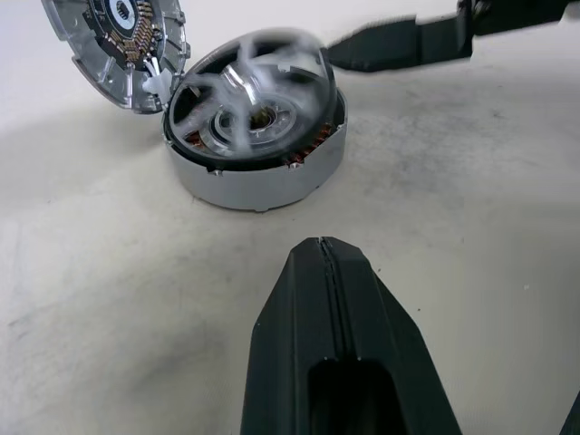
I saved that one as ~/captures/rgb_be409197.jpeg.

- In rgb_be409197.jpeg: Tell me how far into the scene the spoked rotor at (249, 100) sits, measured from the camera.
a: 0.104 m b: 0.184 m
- b
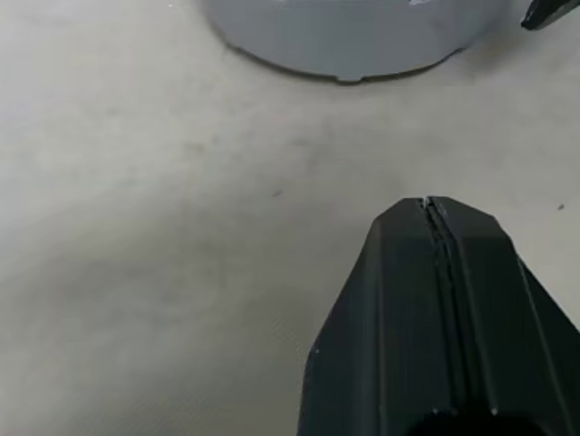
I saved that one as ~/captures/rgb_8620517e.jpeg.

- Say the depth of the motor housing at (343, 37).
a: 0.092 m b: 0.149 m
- b
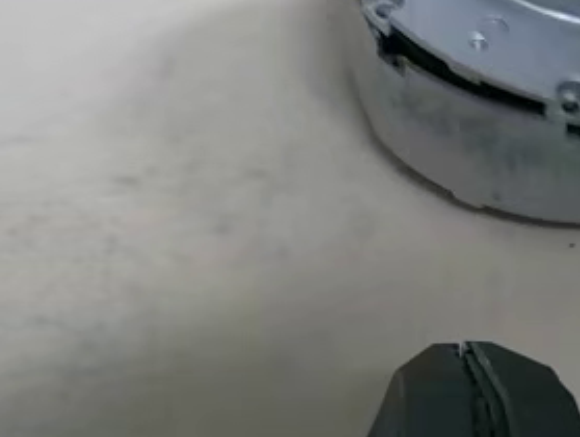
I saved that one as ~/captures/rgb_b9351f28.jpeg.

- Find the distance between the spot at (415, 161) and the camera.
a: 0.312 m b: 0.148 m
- b
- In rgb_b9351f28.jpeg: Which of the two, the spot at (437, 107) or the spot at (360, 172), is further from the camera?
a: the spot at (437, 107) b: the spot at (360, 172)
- b
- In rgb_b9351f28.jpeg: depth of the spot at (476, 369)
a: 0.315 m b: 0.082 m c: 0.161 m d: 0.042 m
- b
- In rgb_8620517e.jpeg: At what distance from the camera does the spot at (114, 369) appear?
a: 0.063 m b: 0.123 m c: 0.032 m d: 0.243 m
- b
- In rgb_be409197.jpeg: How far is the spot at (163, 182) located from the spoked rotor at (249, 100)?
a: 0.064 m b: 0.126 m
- a
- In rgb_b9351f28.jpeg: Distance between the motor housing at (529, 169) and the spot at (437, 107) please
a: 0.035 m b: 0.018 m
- b
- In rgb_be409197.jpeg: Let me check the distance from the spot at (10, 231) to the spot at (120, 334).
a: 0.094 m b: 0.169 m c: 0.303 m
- a
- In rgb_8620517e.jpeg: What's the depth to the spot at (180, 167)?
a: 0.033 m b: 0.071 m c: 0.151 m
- c
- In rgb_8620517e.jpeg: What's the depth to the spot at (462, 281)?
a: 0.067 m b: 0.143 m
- a
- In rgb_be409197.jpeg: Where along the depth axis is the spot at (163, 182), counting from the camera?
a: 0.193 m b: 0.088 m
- a
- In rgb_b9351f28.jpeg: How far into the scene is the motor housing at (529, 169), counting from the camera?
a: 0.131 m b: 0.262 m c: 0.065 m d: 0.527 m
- a
